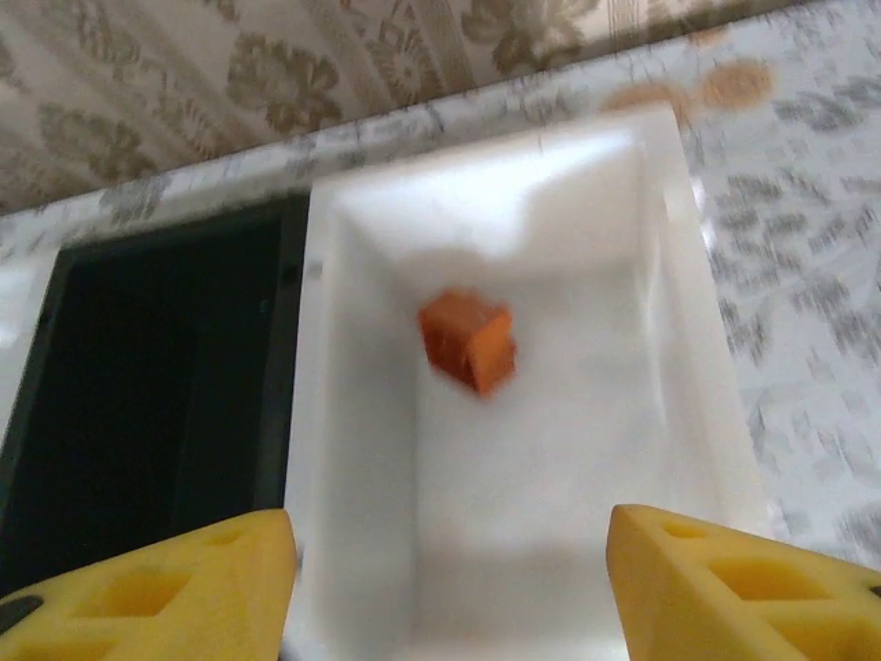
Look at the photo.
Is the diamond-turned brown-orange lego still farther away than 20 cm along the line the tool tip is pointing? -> no
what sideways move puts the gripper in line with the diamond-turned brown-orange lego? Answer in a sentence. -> Relative to the jaws, the side-to-side position of the diamond-turned brown-orange lego is 0.7 cm to the right.
